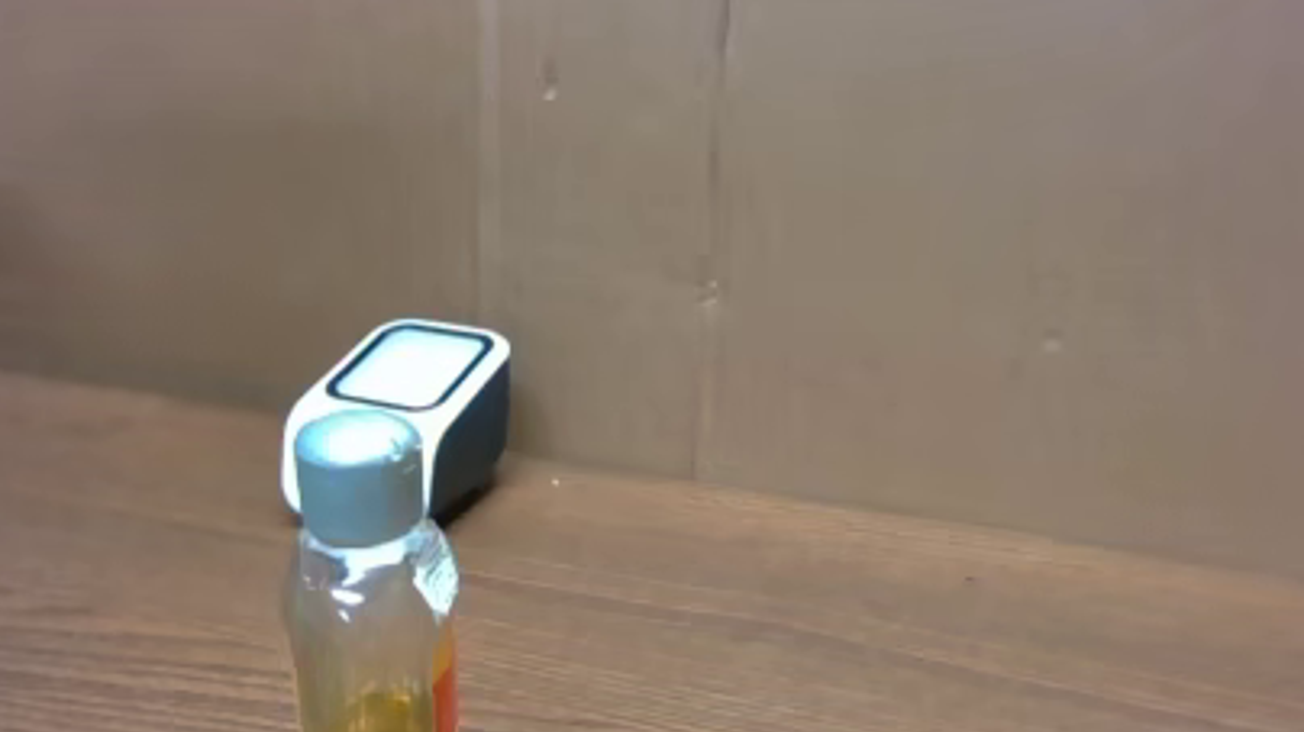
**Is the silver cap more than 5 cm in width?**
nope

